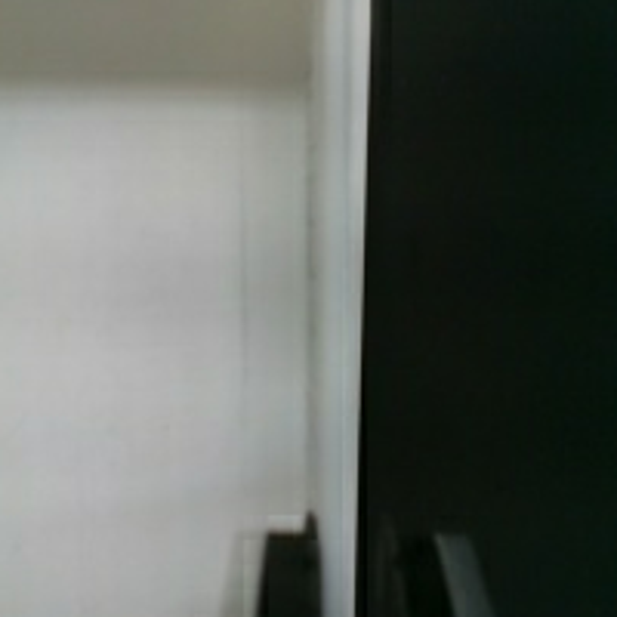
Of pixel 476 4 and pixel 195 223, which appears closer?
pixel 195 223

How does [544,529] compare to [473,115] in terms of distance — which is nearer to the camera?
[544,529]

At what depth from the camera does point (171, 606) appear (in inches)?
5.97

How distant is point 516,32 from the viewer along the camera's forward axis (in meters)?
0.195

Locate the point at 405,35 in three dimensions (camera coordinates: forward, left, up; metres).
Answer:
(0.191, -0.038, 0.060)

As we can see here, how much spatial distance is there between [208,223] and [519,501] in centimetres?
11.3

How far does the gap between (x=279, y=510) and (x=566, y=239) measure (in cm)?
13.5

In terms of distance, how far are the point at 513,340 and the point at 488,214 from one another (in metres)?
0.031

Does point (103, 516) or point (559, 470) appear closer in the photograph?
point (103, 516)

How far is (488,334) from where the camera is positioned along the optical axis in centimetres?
19.8

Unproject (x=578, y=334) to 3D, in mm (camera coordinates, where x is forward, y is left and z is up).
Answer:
(201, -113, -6)

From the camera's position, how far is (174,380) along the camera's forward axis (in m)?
0.149

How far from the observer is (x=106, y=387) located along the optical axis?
0.149m

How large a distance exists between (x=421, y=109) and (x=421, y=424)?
75 mm

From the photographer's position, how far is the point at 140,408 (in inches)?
5.87

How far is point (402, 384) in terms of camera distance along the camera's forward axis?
15.7 cm

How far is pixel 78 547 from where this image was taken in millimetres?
150

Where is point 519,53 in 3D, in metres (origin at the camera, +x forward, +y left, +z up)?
(0.195, -0.085, 0.058)

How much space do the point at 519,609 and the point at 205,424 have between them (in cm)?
10.9

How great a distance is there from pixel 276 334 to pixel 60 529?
0.239ft

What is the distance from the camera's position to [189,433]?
15.0 cm
